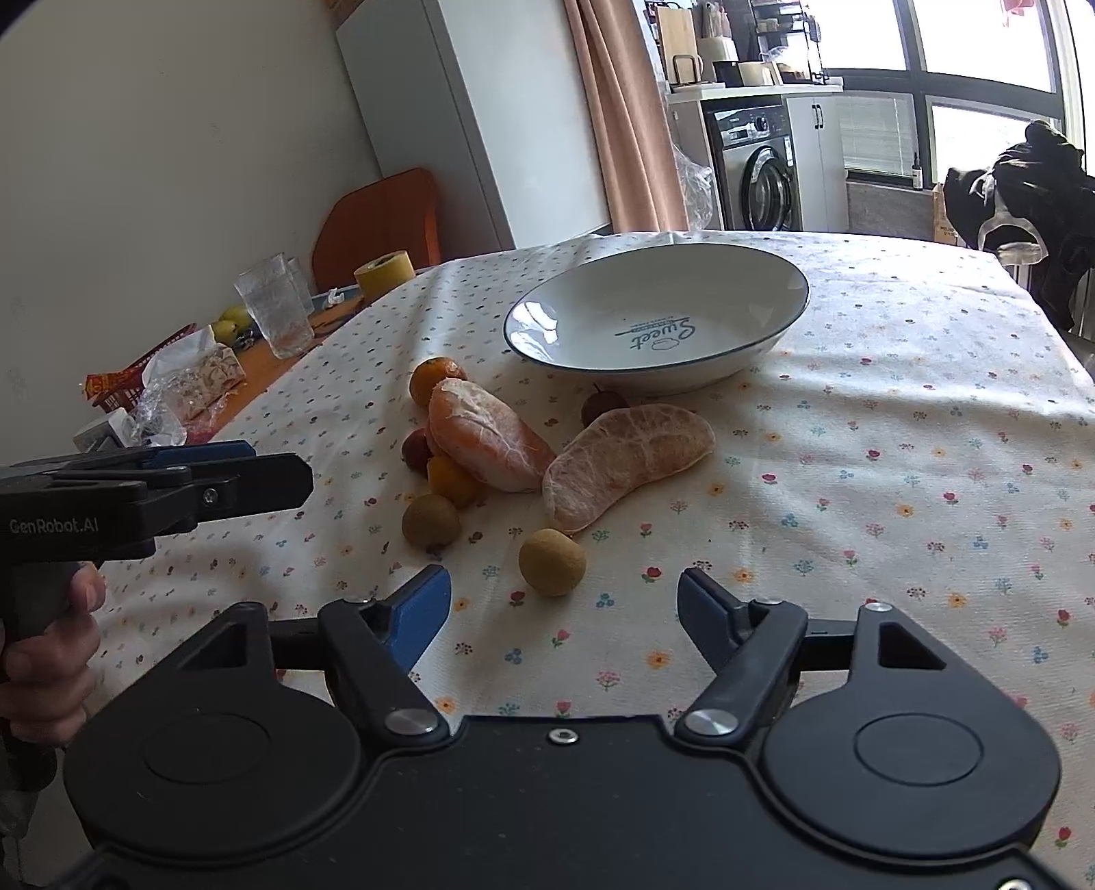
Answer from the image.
1. A rope from the camera is just long enough to reach the yellow tape roll. Would it reach the yellowish round fruit at (549, 561) too?
yes
2. Would a camera move just long enough to touch the yellow tape roll be too short to touch the yellowish round fruit at (549, 561)?
no
